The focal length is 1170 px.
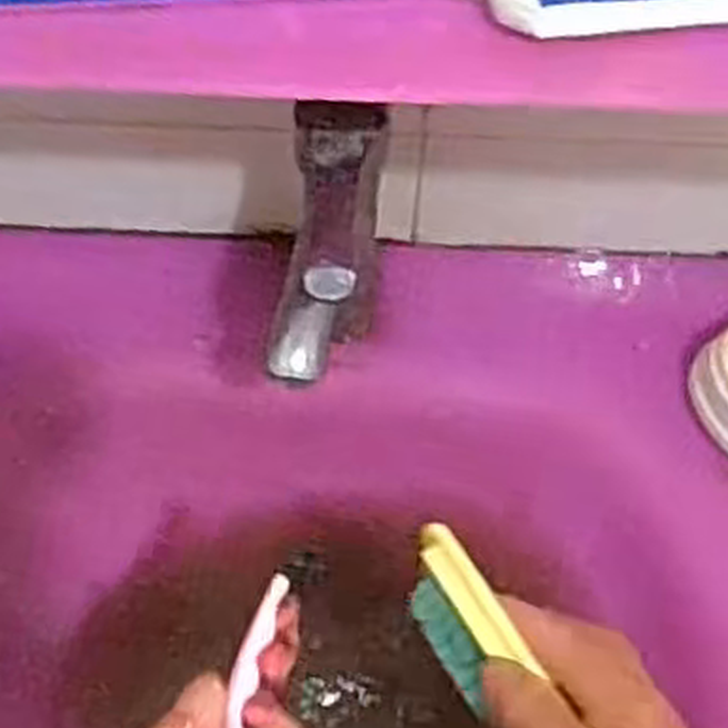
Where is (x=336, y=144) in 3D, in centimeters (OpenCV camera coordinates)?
(-1.3, -9.6, 51.3)

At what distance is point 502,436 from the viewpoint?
2.330 ft

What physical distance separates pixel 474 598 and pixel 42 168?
0.37 meters

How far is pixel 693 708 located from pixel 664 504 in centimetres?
10.9

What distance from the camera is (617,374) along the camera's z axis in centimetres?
69.8

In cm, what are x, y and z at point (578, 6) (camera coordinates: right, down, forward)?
(7.9, -13.4, 45.0)

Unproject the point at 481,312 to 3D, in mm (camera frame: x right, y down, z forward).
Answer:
(70, -31, 729)

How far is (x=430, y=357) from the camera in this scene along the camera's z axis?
28.57 inches

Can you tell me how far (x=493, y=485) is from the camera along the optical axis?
707 mm

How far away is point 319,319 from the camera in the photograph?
541 mm

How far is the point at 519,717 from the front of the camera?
0.43 m

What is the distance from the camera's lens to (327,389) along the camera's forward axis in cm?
73.0

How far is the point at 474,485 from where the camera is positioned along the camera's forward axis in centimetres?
70.9

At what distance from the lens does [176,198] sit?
26.70 inches
